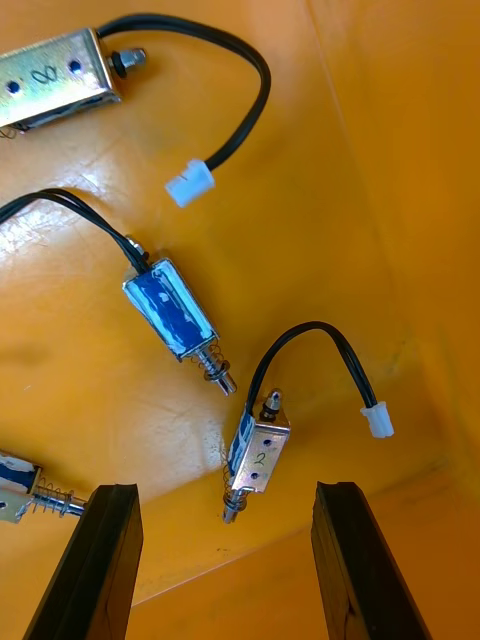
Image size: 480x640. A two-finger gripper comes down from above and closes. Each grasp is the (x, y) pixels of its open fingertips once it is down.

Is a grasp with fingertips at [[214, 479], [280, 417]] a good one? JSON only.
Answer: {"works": false, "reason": "too_narrow"}

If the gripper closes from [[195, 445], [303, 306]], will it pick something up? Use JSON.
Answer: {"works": false, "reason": "misses"}

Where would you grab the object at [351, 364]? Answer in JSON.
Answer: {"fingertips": [[207, 403], [305, 435]]}

